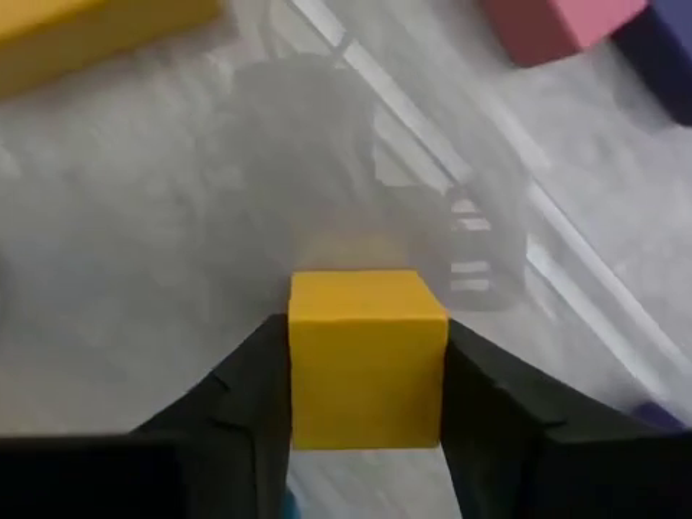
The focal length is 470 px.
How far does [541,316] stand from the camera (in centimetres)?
12.9

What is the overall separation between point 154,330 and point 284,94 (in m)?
0.068

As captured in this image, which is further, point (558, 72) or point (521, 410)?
point (558, 72)

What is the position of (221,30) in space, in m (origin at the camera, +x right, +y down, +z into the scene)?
(-0.028, -0.052, 0.104)

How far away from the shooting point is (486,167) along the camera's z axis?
0.117m

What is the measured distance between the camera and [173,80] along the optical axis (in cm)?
10.5

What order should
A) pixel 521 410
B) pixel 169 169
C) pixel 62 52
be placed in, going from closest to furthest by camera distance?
1. pixel 521 410
2. pixel 62 52
3. pixel 169 169

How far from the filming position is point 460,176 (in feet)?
0.385

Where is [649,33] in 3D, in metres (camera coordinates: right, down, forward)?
(0.063, -0.047, 0.101)

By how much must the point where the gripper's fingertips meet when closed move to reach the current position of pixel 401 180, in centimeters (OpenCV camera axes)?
(1.1, -3.8, 0.6)

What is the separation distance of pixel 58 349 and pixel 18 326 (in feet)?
0.038

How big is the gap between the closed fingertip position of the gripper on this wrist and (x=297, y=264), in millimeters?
25

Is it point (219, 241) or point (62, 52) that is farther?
point (219, 241)

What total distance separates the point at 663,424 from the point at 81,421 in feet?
0.515

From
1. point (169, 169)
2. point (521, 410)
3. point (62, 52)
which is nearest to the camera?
point (521, 410)

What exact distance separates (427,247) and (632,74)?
0.062m

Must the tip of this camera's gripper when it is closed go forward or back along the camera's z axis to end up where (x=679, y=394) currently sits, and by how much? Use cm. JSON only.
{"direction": "forward", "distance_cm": 2.9}

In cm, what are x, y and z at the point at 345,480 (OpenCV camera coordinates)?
(0.0, 6.4, 13.6)

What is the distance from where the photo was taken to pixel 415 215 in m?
0.119

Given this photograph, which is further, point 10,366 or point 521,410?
point 10,366

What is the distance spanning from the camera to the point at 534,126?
116 millimetres

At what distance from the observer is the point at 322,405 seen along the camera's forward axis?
0.091 m

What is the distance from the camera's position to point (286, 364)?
8.6cm

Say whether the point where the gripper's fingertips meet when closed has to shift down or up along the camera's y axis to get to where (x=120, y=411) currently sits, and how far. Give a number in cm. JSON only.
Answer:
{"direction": "down", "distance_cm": 2.3}

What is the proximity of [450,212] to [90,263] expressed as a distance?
92 mm

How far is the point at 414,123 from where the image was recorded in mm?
113

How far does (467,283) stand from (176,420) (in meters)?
0.085
